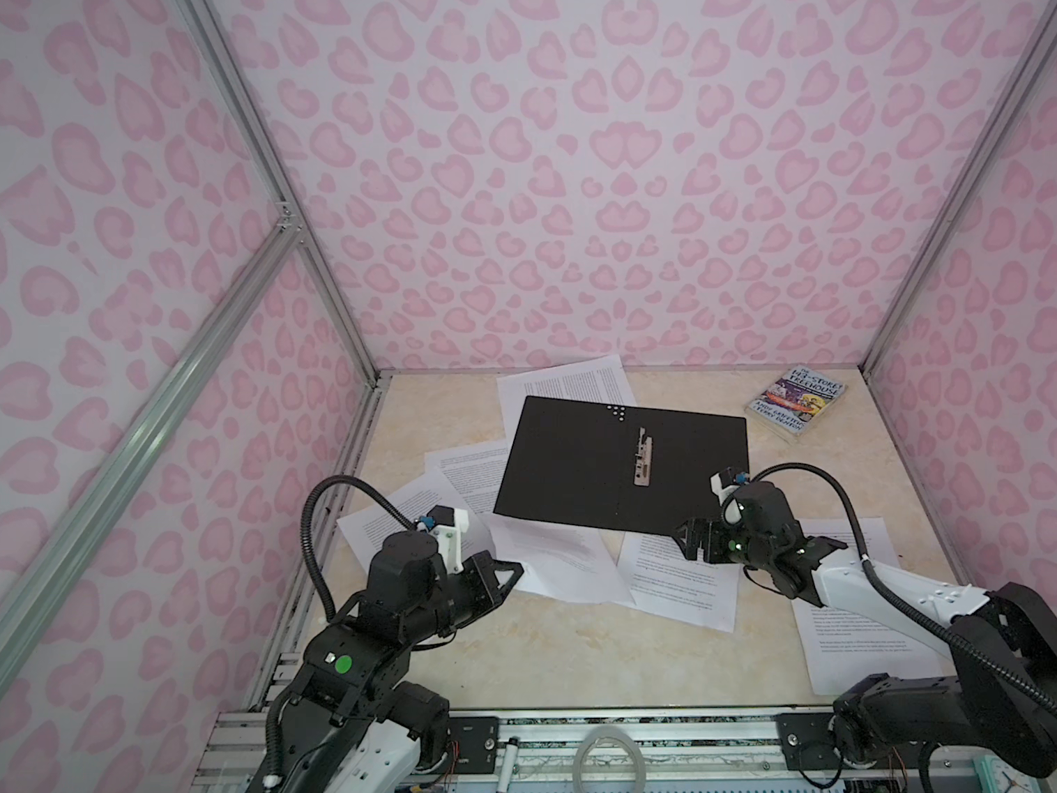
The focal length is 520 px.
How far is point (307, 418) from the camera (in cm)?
103.0
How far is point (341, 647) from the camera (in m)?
0.494
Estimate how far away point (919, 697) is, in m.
0.552
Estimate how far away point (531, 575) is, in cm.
71.7
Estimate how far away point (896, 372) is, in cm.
118.8
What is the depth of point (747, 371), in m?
1.248
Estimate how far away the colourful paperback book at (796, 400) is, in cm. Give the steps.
Edge pixels: (774, 377), (819, 422)
Real span ≈ 14.7 cm
Span in pixels = √((819 − 774)² + (422 − 377)²) = 64 px
Depth = focal length × real span ÷ span in pixels = 520 × 14.7 ÷ 64 = 119.4 cm
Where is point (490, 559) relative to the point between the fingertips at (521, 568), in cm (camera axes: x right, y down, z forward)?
-2.7, -3.3, -7.7
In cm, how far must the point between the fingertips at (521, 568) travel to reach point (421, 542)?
19.6
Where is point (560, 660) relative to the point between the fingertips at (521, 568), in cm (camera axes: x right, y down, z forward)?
4.7, 18.0, 11.6
